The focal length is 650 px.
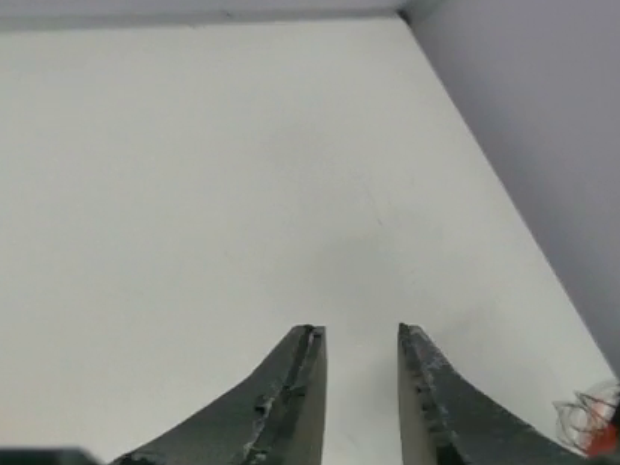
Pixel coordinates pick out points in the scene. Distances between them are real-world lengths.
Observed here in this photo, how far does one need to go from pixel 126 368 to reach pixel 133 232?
123 mm

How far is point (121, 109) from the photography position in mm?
634

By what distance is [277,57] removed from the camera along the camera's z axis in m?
0.79

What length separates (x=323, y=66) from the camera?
0.83 meters

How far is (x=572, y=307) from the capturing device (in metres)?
0.90

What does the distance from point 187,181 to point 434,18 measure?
22.56 inches

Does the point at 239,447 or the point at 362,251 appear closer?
the point at 239,447

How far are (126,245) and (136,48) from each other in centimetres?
22.7

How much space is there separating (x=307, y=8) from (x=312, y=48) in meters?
0.07

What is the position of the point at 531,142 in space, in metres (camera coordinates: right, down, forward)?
(0.334, -0.135, 0.958)

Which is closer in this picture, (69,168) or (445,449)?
(445,449)

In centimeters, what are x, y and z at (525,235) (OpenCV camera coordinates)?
(31.2, 0.4, 91.6)

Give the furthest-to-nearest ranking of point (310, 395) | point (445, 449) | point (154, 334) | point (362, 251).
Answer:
point (362, 251), point (154, 334), point (310, 395), point (445, 449)

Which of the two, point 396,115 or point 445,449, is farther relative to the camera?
point 396,115

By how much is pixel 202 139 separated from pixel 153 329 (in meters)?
0.21

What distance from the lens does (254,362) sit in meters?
0.58

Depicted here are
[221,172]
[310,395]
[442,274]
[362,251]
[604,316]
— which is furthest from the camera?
[604,316]

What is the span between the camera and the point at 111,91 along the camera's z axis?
63.8cm

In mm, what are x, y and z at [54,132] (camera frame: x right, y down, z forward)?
(-220, -86, 584)

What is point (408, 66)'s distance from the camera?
0.95m

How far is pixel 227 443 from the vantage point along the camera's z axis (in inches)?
3.09

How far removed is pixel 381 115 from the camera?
0.86 metres

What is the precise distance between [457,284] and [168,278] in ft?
1.21
